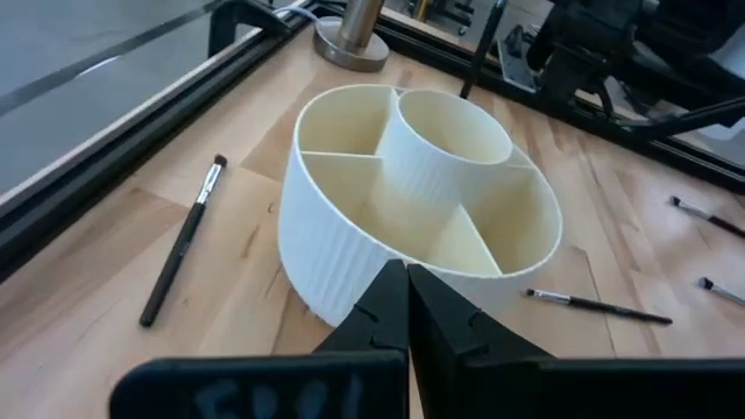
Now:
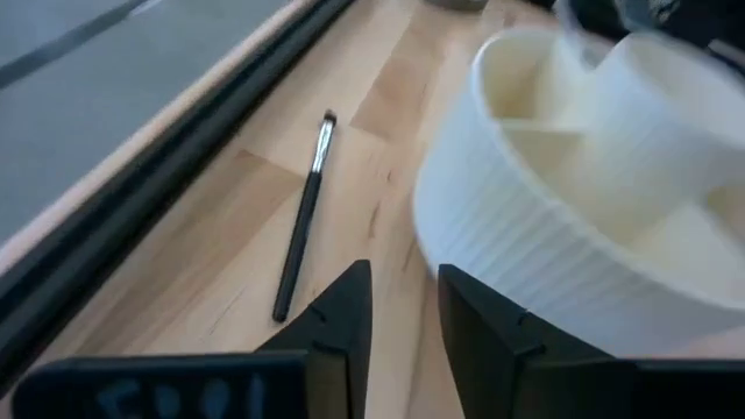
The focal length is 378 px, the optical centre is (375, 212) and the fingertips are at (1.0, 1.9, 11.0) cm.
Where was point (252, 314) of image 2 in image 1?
[124, 321]
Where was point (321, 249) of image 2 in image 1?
[196, 267]
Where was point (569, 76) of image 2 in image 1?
[391, 118]
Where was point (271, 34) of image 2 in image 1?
[169, 94]
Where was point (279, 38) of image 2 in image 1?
[175, 98]
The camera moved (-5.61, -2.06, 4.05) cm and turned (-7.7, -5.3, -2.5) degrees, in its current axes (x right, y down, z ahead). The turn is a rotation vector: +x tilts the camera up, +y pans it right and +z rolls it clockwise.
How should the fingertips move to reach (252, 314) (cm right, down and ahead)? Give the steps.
Same point in image 1: (124, 321)
Lens distortion: small
With the camera's turn undone = (124, 321) rotated by (7.7, 5.3, 2.5) degrees = (174, 254)
Shift in x = 174 − 252 = -78 px
Pixels from centre = 174 − 375 = -201 px
Depth = (focal length × move right − pixels from centre × move ahead) ÷ shift = (378 × (-5.61) − (-201) × 4.05) ÷ (-78) = (-2120.58 − (-814.05)) ÷ (-78) = -1306.53 ÷ (-78) = 16.8 cm
Right of the camera = (x − centre x) × depth ÷ focal length = (252 − 375) × 16.8 ÷ 378 = -5.5 cm
Down from the camera = (y − centre y) × depth ÷ focal length = (314 − 212) × 16.8 ÷ 378 = 4.5 cm
Offset = (right, down, depth) − fingertips = (-5.5, 4.5, 16.8) − (1.0, 1.9, 11.0) = (-6.5, 2.6, 5.8) cm
Would the fingertips close on that exact spot? no
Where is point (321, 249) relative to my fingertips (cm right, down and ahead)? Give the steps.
Same point in image 1: (196, 267)
Lens distortion: small
With the camera's turn undone = (196, 267) rotated by (7.7, 5.3, 2.5) degrees = (237, 208)
Shift in x = 237 − 321 = -84 px
Pixels from centre = 237 − 375 = -138 px
Depth = (focal length × move right − pixels from centre × move ahead) ÷ shift = (378 × (-5.61) − (-138) × 4.05) ÷ (-84) = (-2120.58 − (-558.9)) ÷ (-84) = -1561.68 ÷ (-84) = 18.6 cm
Right of the camera = (x − centre x) × depth ÷ focal length = (321 − 375) × 18.6 ÷ 378 = -2.7 cm
Down from the camera = (y − centre y) × depth ÷ focal length = (249 − 212) × 18.6 ÷ 378 = 1.8 cm
Offset = (right, down, depth) − fingertips = (-2.7, 1.8, 18.6) − (1.0, 1.9, 11.0) = (-3.7, -0.1, 7.6) cm
Would the fingertips close on that exact spot? no
